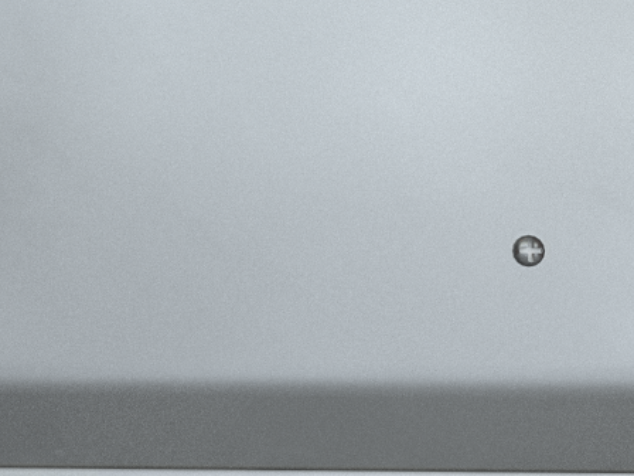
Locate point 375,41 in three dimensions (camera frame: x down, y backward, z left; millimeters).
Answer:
(-54, -343, -16)

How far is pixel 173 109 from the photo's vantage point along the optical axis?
34 centimetres

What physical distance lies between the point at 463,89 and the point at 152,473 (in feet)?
0.44

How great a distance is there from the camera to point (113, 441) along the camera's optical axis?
1.11 ft

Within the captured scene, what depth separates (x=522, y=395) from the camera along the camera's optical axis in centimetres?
34

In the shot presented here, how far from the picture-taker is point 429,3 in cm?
35

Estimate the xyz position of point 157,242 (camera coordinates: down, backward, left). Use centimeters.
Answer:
(0, -34, 4)

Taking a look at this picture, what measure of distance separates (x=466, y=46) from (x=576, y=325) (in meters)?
0.08

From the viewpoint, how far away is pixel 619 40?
1.15 ft

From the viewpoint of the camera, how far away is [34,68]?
335mm

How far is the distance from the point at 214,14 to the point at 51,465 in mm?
131

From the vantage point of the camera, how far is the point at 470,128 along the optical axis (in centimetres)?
35

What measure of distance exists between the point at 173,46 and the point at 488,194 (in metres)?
0.09

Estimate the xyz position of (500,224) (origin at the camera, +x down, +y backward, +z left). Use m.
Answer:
(0.00, -0.34, -0.05)

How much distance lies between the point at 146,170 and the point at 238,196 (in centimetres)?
3

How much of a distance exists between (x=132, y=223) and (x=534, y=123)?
0.11 metres

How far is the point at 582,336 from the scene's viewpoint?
34cm

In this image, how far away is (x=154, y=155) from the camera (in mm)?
336
